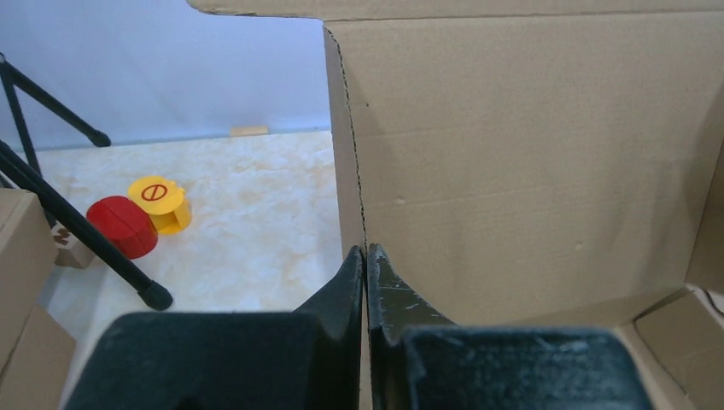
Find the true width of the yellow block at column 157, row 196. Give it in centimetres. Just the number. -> 3.8
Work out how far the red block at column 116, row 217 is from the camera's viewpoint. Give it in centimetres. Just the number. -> 34.0
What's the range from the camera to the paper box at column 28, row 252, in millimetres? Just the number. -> 234
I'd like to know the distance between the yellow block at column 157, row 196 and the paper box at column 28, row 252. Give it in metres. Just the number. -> 0.135
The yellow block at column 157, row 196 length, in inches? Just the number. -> 2.7
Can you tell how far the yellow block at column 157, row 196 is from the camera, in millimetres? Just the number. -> 363
